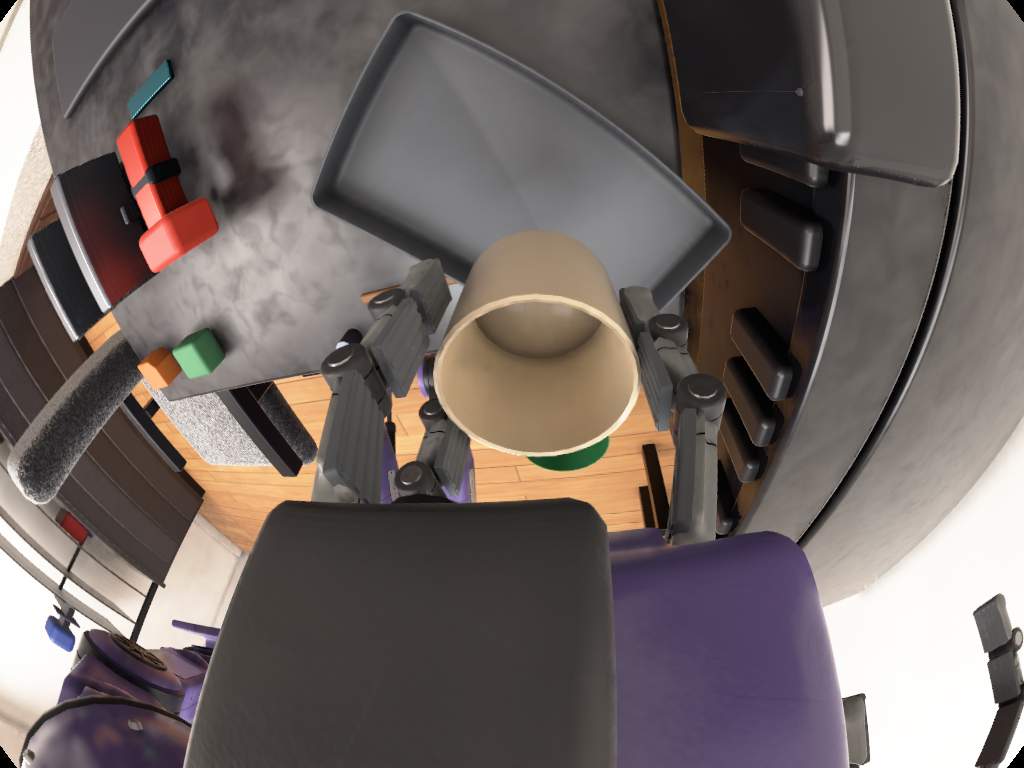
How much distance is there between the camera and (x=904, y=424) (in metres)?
0.219

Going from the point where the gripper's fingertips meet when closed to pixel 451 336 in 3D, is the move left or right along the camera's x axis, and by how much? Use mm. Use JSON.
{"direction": "left", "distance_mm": 31}

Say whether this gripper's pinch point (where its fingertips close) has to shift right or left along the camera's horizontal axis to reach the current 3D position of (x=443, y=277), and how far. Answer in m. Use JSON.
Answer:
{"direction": "left", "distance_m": 0.040}

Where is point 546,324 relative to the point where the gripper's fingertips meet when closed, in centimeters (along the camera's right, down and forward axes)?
(0.7, -1.4, 4.4)

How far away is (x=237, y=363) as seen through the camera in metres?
0.404

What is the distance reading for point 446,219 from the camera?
0.274 metres

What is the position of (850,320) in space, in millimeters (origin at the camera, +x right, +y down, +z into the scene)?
(225, -42, 178)

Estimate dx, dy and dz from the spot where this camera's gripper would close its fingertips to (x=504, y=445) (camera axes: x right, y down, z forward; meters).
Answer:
(-0.015, 0.044, 0.006)

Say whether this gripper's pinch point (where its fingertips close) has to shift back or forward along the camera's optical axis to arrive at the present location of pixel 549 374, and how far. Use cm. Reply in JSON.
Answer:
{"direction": "forward", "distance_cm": 4.6}

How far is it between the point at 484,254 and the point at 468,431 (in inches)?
3.19

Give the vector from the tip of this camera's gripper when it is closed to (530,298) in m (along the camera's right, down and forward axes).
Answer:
(-0.006, -0.008, -0.040)

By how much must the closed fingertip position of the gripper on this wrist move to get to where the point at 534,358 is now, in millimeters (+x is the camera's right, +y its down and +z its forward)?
(1, 3, 58)

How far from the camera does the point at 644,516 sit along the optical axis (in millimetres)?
1648

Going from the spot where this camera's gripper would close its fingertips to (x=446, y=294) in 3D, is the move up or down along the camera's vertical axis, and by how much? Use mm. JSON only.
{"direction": "up", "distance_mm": 21}

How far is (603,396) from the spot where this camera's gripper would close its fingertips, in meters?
0.038

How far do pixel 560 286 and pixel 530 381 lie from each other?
0.083 meters

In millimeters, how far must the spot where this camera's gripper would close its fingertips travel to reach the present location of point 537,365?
54

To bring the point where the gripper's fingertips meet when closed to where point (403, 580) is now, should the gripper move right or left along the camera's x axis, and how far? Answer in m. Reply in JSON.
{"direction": "left", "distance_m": 0.019}

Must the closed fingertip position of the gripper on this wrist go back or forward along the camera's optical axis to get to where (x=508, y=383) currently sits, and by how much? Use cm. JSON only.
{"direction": "forward", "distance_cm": 3.7}

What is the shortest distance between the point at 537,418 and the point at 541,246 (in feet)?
0.254
